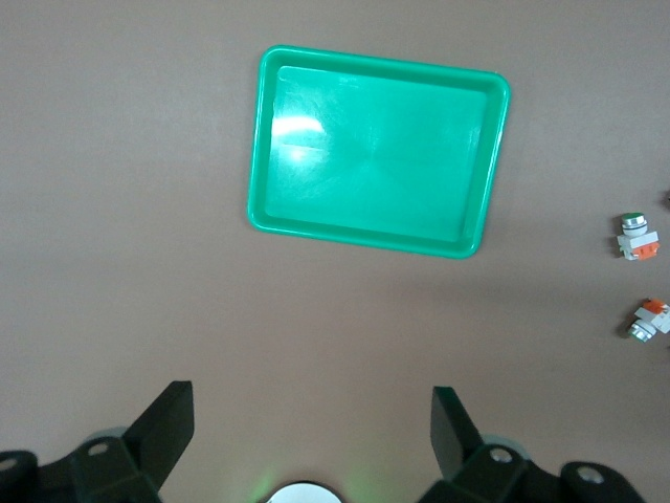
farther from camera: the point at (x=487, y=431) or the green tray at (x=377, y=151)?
point at (x=487, y=431)

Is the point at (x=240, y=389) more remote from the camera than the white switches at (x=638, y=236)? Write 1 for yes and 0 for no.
1

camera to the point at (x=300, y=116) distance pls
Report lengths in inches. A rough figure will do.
23

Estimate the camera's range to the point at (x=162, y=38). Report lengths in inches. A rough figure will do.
22

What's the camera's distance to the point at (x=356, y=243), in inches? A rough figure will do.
23

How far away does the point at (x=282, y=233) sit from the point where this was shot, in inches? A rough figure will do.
23

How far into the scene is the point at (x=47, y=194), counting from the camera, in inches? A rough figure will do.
24

